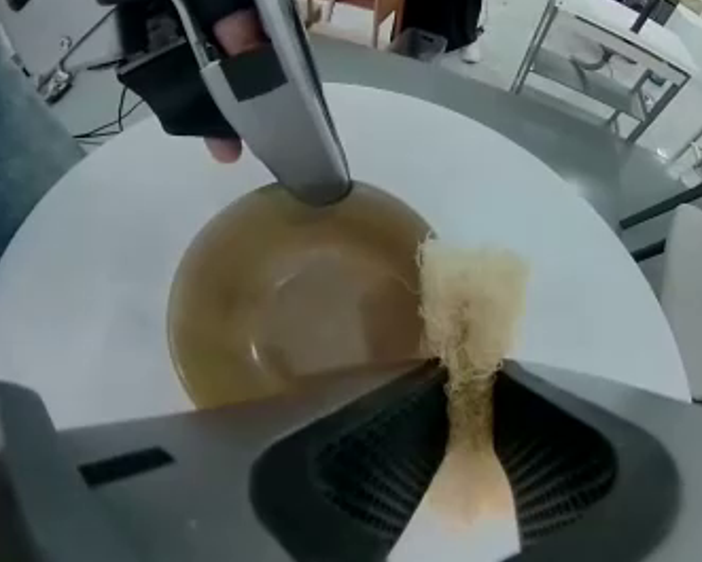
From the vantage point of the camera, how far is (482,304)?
0.100 metres

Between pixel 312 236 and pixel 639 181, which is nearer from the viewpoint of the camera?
pixel 312 236

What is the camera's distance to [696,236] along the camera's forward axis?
0.385 metres

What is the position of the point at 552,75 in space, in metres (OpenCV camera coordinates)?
(0.838, -0.905, 1.015)

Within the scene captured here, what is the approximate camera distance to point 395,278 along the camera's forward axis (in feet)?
0.539

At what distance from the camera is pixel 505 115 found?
3.604 ft

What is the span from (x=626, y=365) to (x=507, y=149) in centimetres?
18.2

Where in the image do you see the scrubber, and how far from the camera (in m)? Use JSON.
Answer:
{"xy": [471, 297], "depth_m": 0.102}

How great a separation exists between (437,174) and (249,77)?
145 mm

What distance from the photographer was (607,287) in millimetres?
167

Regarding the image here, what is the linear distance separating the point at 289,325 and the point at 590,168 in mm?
1327

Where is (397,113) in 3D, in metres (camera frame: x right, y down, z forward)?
(0.031, -0.134, 0.236)

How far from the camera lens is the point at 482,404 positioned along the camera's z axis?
3.99 inches

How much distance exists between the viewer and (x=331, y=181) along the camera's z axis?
14.8cm

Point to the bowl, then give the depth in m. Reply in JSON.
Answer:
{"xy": [287, 297], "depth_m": 0.179}

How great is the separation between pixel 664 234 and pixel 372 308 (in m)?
1.342

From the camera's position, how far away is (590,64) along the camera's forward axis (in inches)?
38.60

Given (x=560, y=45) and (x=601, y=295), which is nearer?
(x=601, y=295)

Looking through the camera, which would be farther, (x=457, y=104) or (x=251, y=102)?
(x=457, y=104)
